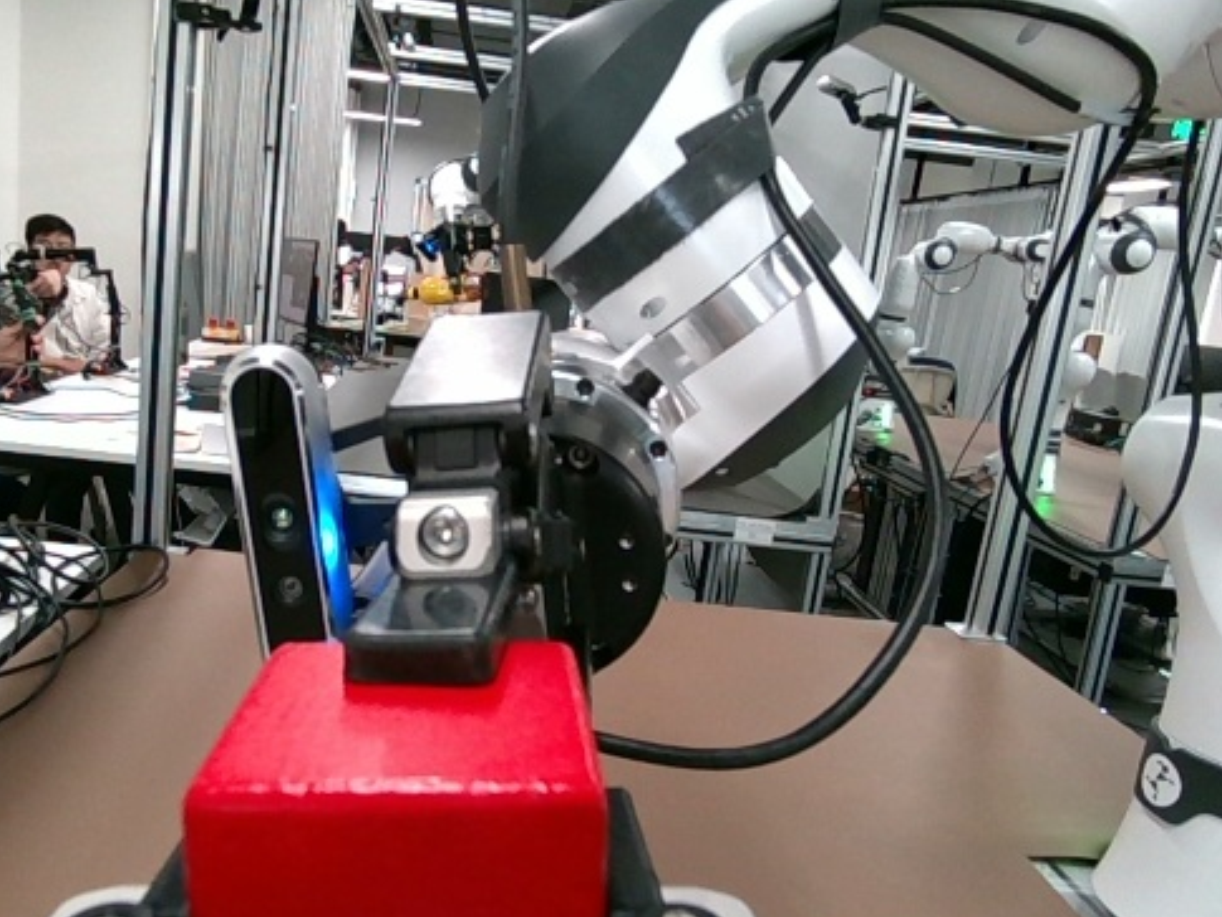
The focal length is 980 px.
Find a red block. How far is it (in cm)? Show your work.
Position in the image: (399, 845)
Edge pixels: (187, 851), (605, 851)
Apparent size = 605 - 187 = 418 px
Real size: about 4.7 cm
Distance from the camera = focal length * real size / apparent size = 980 * 4.7 / 418 = 11.0 cm
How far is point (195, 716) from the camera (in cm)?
92.6
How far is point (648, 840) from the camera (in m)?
0.80
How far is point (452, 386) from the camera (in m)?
0.17
